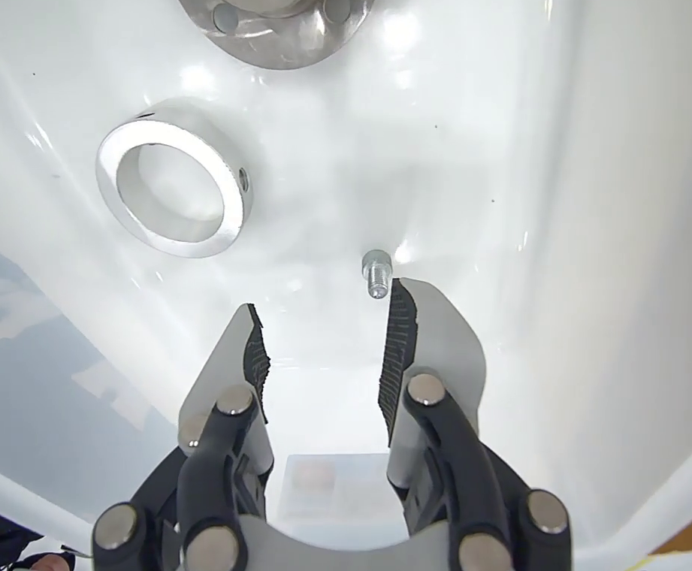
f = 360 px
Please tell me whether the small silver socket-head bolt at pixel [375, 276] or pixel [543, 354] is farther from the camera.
pixel [543, 354]
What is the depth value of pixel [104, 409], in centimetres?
19.0 centimetres
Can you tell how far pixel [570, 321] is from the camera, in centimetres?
16.5 centimetres
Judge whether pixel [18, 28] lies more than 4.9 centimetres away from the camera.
yes
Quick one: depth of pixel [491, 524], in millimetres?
59 millimetres
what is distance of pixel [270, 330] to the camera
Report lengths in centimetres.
18.3 centimetres
